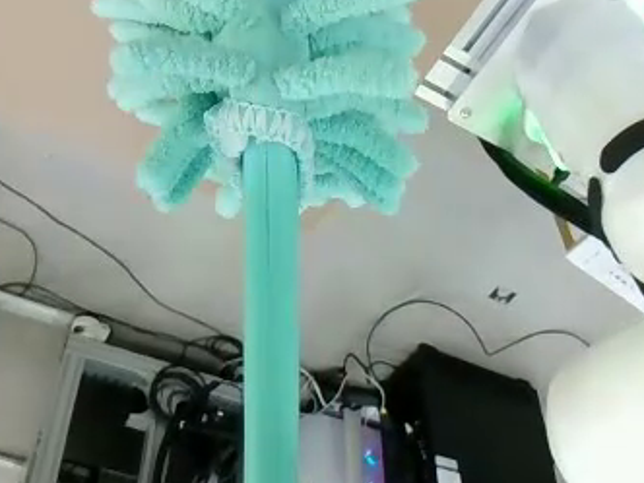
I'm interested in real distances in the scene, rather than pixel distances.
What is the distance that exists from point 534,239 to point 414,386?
530mm

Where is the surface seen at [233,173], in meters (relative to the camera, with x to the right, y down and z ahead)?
(-0.016, -0.013, 0.132)

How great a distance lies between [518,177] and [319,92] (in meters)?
0.532

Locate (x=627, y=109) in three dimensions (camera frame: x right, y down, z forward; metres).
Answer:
(0.209, -0.095, 0.451)

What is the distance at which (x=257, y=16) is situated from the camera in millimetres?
130

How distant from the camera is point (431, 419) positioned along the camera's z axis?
1.802 meters

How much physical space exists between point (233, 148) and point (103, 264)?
175.5 centimetres

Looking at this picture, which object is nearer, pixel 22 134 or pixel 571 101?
pixel 571 101

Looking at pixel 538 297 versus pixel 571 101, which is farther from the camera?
pixel 538 297

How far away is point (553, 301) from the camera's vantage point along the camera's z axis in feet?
6.163

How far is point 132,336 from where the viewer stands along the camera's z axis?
198.7 centimetres

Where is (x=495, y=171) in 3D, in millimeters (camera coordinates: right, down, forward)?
(394, -164, 1570)

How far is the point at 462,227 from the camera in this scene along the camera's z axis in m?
1.690

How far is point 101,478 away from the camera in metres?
2.060

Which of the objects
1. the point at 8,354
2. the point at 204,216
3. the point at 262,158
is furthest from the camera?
the point at 8,354

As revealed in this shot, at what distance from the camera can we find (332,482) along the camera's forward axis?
6.455 ft

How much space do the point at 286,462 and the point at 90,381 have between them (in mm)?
1858

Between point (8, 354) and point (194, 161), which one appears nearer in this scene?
point (194, 161)

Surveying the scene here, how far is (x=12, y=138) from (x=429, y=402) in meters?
1.249

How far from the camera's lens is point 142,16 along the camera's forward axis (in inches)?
5.41

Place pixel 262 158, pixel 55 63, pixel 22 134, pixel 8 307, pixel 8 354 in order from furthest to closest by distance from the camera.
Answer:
pixel 8 354, pixel 8 307, pixel 22 134, pixel 55 63, pixel 262 158

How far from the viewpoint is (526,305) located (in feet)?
6.204

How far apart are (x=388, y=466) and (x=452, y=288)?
1.699 ft
